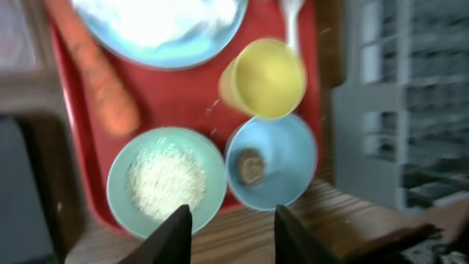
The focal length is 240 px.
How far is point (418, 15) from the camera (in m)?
0.36
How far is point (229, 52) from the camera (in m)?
0.29
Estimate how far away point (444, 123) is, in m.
0.39
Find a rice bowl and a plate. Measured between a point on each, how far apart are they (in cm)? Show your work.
Rice bowl: at (120, 198), depth ≈ 24.4 cm
Plate: at (172, 60), depth ≈ 26.1 cm
Gap across the image ≈ 15.5 cm
Depth gap = 26.1 − 24.4 = 1.7 cm
Straight-line distance = √(gap across the image² + depth gap²) = √(15.5² + 1.7²) = 15.6 cm
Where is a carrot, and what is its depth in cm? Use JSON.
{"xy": [99, 81], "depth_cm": 22.3}
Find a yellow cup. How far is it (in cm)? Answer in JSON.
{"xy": [264, 77], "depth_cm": 27.4}
